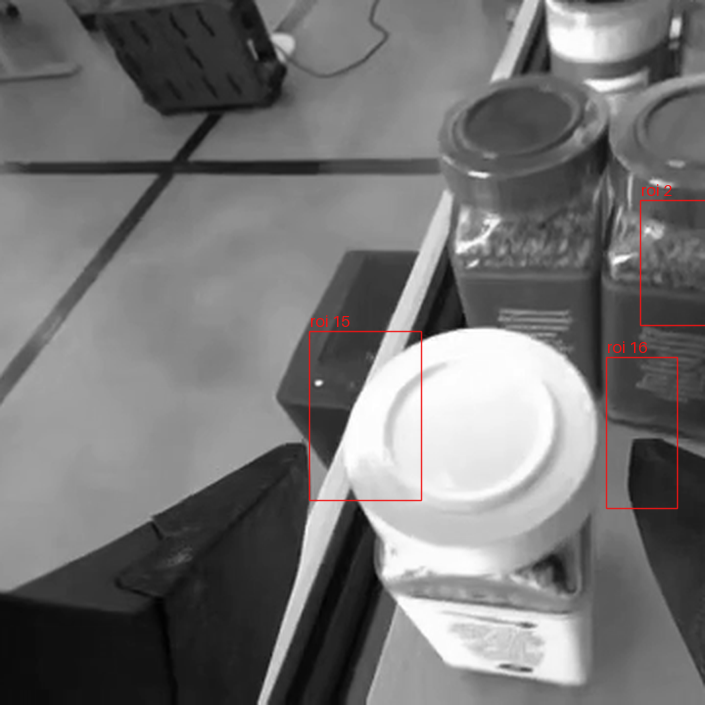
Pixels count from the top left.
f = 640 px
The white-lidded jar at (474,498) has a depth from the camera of 9.9 centimetres.
